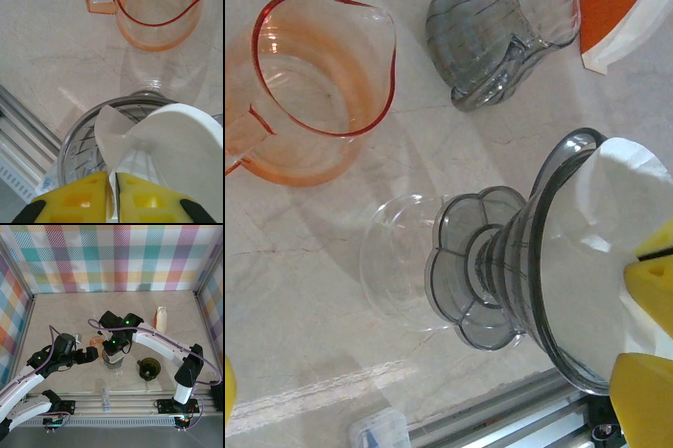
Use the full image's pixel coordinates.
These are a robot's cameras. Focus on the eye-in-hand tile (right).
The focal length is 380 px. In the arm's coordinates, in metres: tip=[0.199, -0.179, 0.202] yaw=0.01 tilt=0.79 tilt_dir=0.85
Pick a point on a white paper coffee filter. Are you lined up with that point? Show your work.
White paper coffee filter: at (621, 192)
Where the gripper would land if lowered vertically: (263, 310)
Error right in the image ≈ 0.102 m
Error up in the image ≈ 0.056 m
Image right, in the arm's axes = (cos(yaw), sin(yaw)) = (cos(0.01), sin(0.01)) = (1.000, 0.010)
Image up, in the arm's axes = (-sin(yaw), cos(yaw)) = (-0.010, 1.000)
Move = error right · image right + error up · image up = 0.102 · (1.000, 0.010) + 0.056 · (-0.010, 1.000) = (0.101, 0.057) m
Goal = tip + move = (0.199, -0.179) + (0.101, 0.057) = (0.300, -0.122) m
Distance to move = √(0.101² + 0.057²) = 0.116 m
Lined up (within 0.02 m)? 0.116 ≥ 0.02, so no
